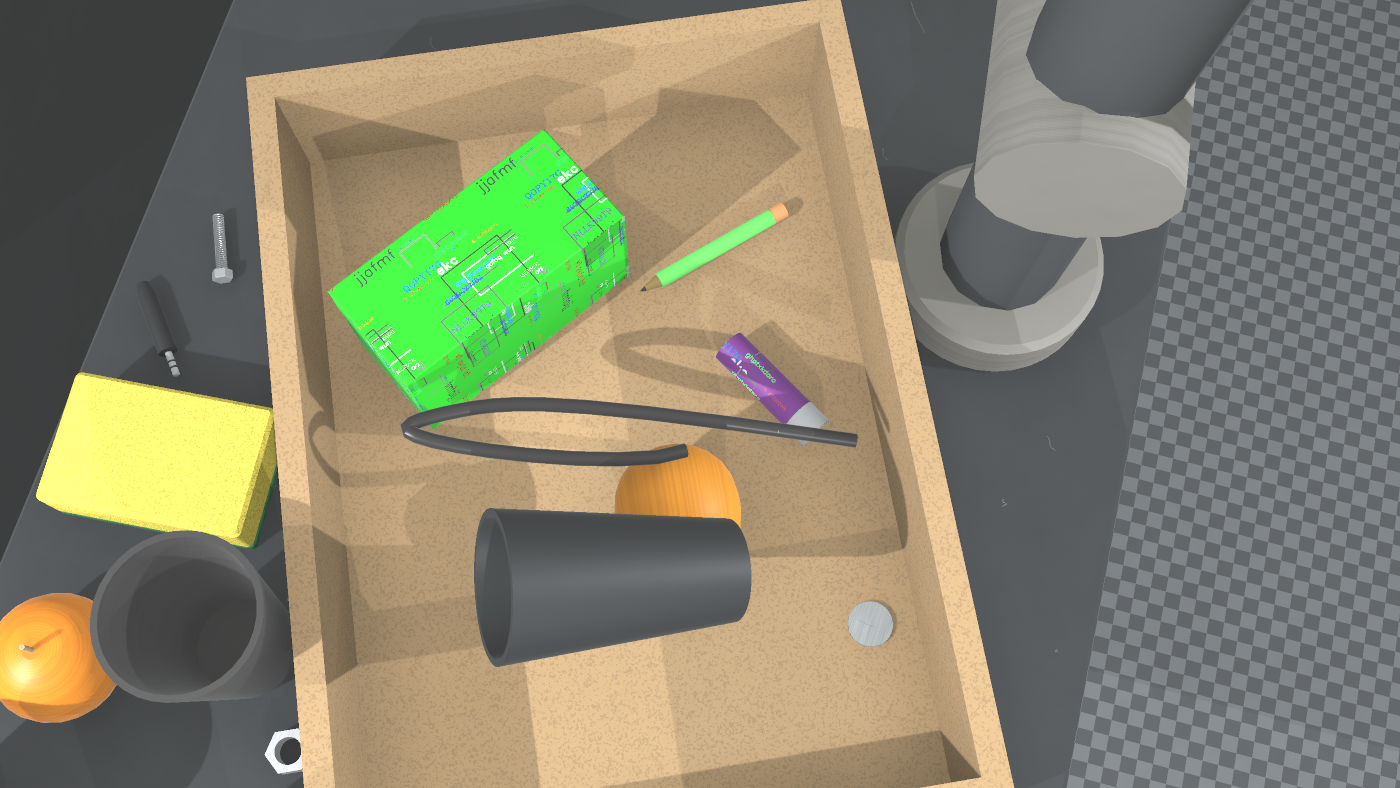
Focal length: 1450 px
### How far apart are the bolt at (220, 252) and the pen at (717, 247) in real space, point to point? In inches, please. No need to be exact. Just the number.
10

### does the pen at (717, 247) exceed 60 in in distance from the camera
No.

### In this picture, how far from the camera is pixel (677, 558)? In inches, please. No need to be exact. Just the number.
24

